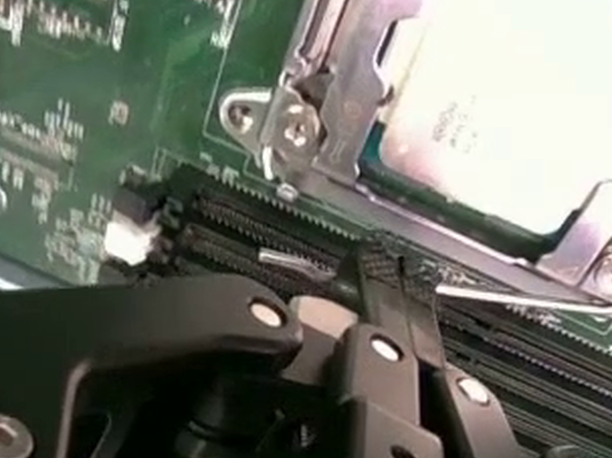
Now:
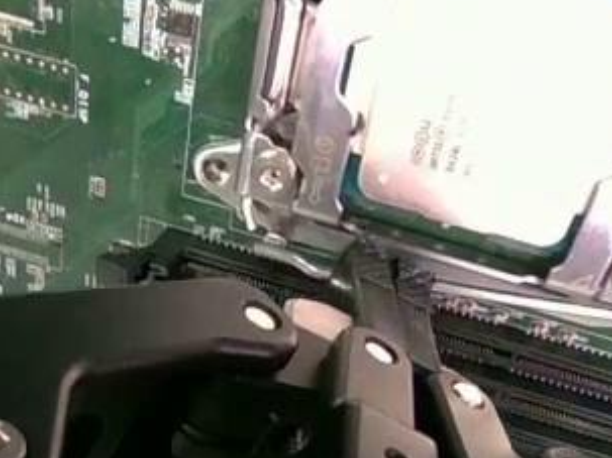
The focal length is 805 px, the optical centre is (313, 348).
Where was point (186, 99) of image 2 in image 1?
[222, 43]
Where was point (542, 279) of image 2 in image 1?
[531, 263]
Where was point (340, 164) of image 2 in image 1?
[364, 130]
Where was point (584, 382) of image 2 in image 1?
[551, 359]
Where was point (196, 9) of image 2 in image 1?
out of view
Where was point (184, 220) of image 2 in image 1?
[201, 158]
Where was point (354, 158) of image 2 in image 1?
[378, 126]
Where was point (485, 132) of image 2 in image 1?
[505, 122]
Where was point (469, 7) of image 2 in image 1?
[512, 4]
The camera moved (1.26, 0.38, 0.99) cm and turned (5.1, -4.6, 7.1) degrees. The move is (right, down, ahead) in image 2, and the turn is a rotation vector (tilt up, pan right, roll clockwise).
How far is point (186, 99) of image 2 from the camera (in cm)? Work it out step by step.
Same point in image 1: (222, 43)
Lens distortion: small
With the camera's turn undone = (222, 43) rotated by (-5.1, 4.6, -7.1) degrees = (257, 133)
Disparity in x = 257 - 186 = 71 px
Pixels from centre = 257 - 313 = -56 px
Depth = (focal length · move right - pixels from centre · move ahead) / disparity = (805 · 1.26 - (-56) · 0.99) / 71 = (1014.3 - (-55.44)) / 71 = 1069.74 / 71 = 15.1 cm
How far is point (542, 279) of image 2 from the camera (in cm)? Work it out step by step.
Same point in image 1: (531, 263)
Lens distortion: small
With the camera's turn undone = (531, 263) rotated by (-5.1, 4.6, -7.1) degrees = (592, 303)
Disparity in x = 592 - 542 = 50 px
Pixels from centre = 592 - 313 = 279 px
Depth = (focal length · move right - pixels from centre · move ahead) / disparity = (805 · 1.26 - 279 · 0.99) / 50 = (1014.3 - 276.21) / 50 = 738.09 / 50 = 14.8 cm
